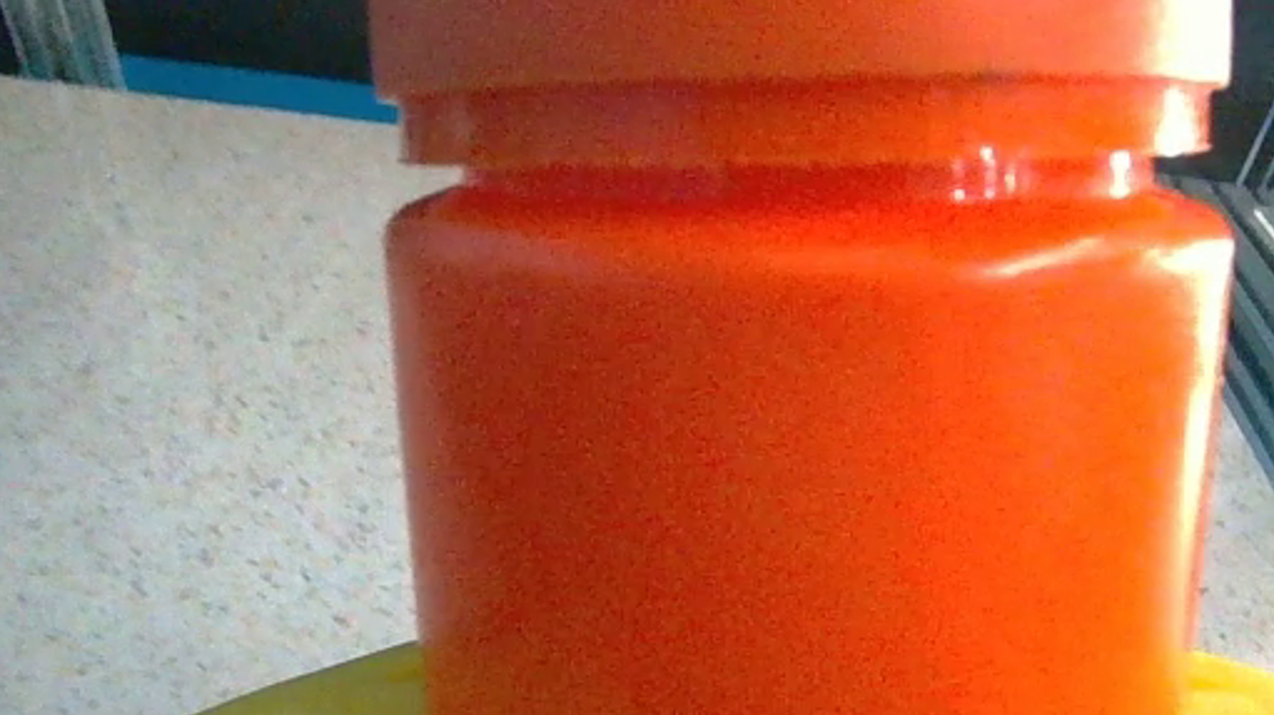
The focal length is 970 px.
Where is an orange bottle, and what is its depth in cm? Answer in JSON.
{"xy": [811, 305], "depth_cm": 4.7}
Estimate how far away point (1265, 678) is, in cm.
7.5
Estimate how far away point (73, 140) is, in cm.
52.6
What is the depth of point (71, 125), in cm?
53.7
